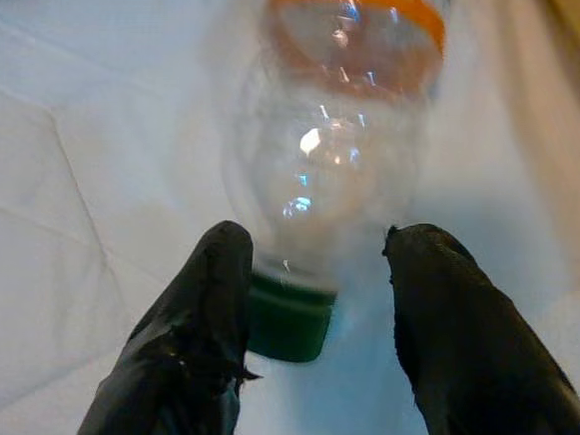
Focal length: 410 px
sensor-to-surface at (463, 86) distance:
12.7 cm.
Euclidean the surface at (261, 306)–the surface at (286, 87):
6.6 cm.
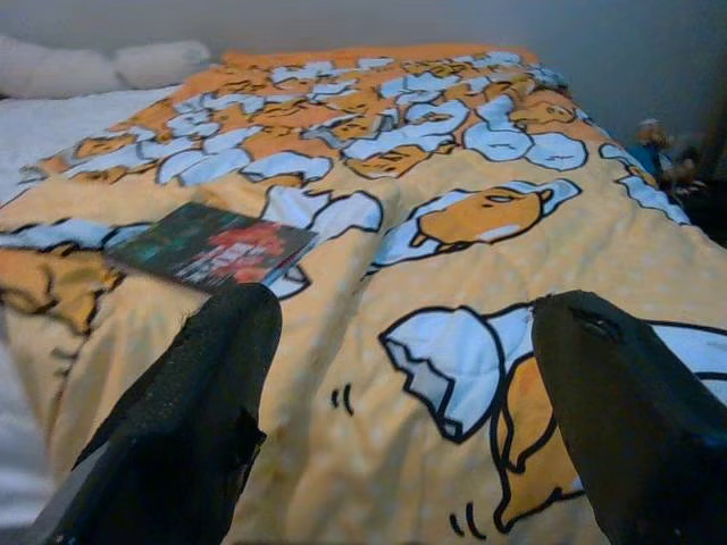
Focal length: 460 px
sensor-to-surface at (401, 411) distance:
34.2 cm.
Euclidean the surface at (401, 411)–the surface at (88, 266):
32.1 cm.
